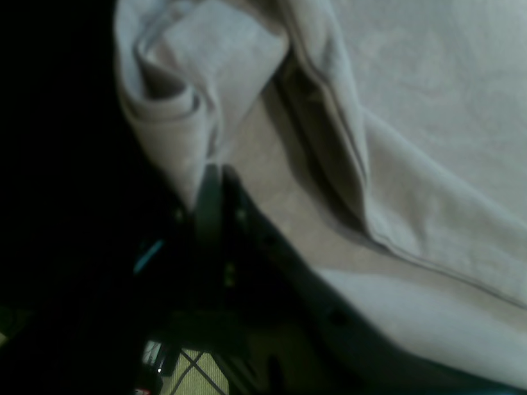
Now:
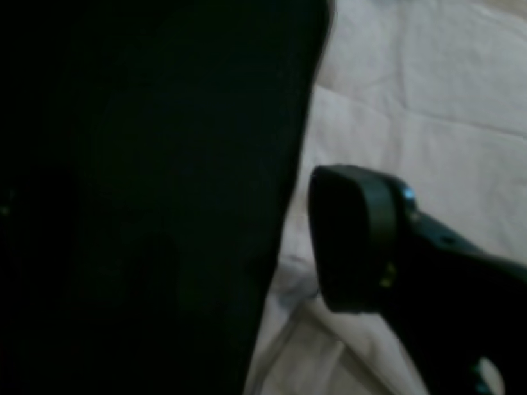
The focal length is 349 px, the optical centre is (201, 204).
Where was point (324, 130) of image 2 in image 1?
out of view
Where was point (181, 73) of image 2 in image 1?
out of view
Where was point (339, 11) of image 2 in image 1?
out of view
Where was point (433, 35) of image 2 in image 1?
out of view
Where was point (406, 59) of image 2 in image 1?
out of view
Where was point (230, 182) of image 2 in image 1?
out of view
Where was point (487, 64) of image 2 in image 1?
out of view
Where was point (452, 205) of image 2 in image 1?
out of view
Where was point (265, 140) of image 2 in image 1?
out of view
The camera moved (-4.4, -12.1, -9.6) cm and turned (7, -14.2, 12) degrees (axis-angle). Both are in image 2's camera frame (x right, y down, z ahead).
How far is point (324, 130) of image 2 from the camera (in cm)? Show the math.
Match in image 1: out of view, so can't triangulate
Depth by eye ≈ 22.9 cm
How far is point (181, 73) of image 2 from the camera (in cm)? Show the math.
Match in image 1: out of view, so can't triangulate
Depth by eye ≈ 23.0 cm
